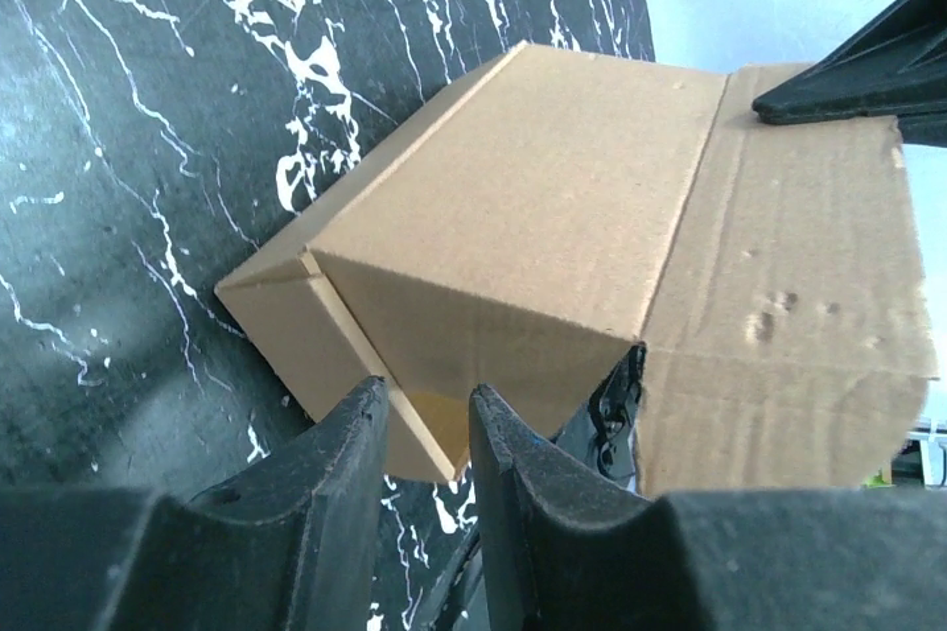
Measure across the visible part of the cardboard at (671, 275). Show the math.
True size ≈ 17.1 cm
Endpoints: (262, 248), (921, 292)
Apparent size = √((921 − 262)² + (292 − 248)²) = 660 px
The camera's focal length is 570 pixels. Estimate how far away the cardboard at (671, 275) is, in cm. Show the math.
Distance = focal length × true size ÷ apparent size = 570 × 17.1 ÷ 660 = 14.8 cm
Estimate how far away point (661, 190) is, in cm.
16.5
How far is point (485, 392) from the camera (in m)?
0.129
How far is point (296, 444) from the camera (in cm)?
9.8
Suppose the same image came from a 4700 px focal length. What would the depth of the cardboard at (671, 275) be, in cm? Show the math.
Distance = focal length × true size ÷ apparent size = 4700 × 17.1 ÷ 660 = 121.8 cm
